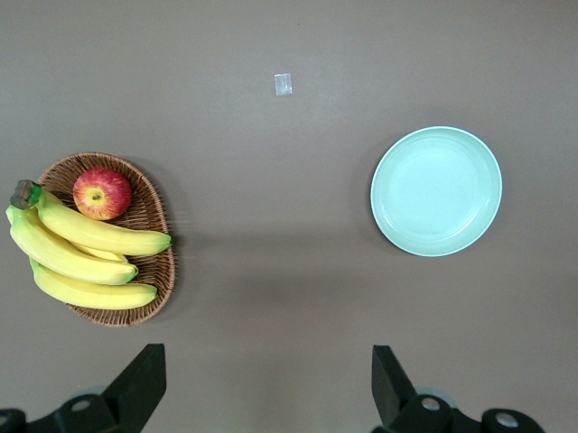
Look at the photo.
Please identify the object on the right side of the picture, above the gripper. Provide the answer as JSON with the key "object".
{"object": "plate"}
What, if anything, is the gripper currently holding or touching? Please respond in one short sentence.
The gripper is not holding or touching any object.
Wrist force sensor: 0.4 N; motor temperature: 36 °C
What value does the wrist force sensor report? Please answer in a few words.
0.4 N
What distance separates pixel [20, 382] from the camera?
610 mm.
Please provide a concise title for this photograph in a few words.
Tabletop with Fruit and Tableware
